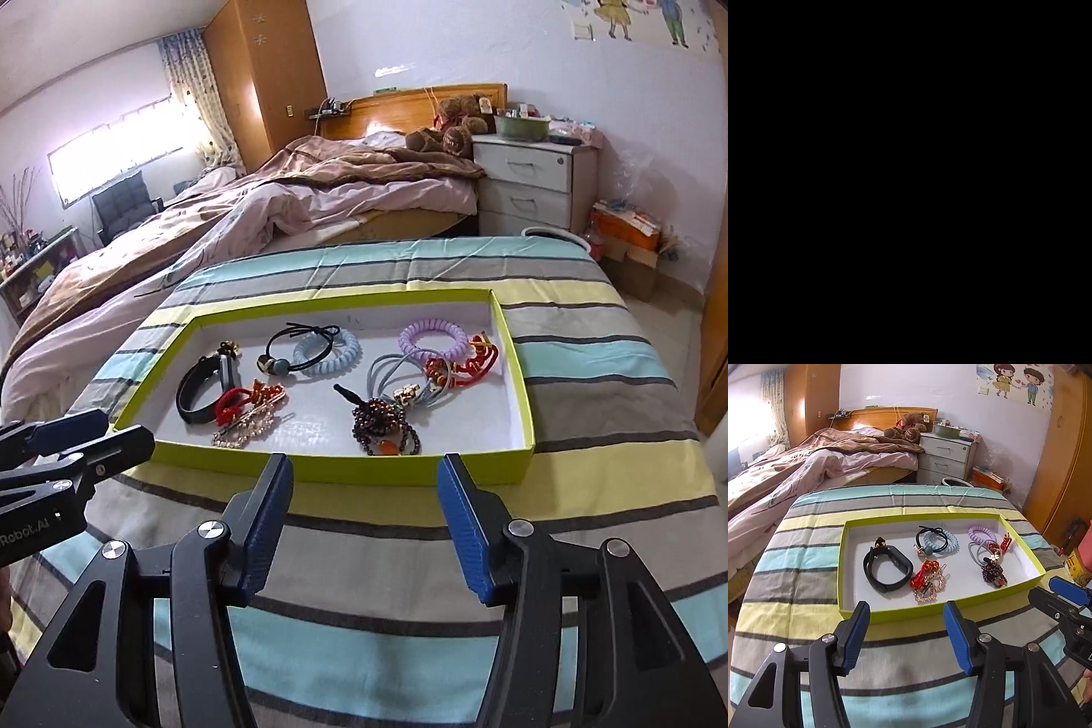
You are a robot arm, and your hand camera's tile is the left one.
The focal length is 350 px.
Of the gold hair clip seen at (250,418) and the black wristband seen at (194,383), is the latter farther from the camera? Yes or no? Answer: yes
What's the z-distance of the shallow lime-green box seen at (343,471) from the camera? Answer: 17.2 centimetres
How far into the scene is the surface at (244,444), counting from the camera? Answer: 21.7 centimetres
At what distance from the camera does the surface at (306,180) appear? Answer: 94.9 centimetres
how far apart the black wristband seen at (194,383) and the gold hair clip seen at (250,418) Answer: 7.6 centimetres
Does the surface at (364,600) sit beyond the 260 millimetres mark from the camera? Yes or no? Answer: no
